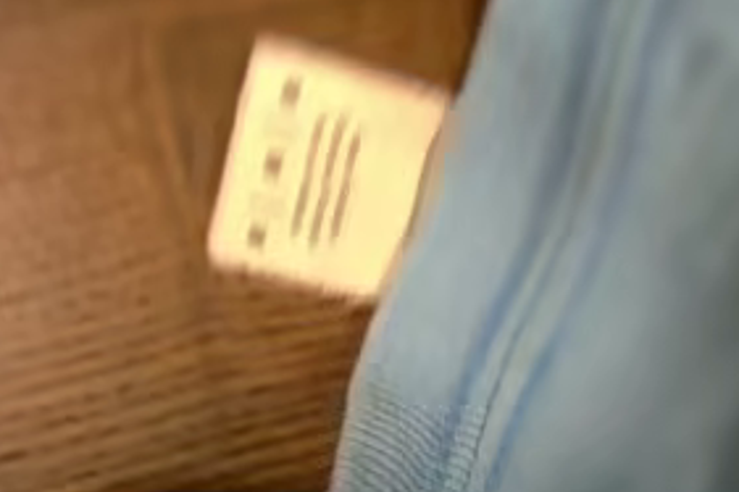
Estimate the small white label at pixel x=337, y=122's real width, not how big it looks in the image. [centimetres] Approximately 2.3 cm
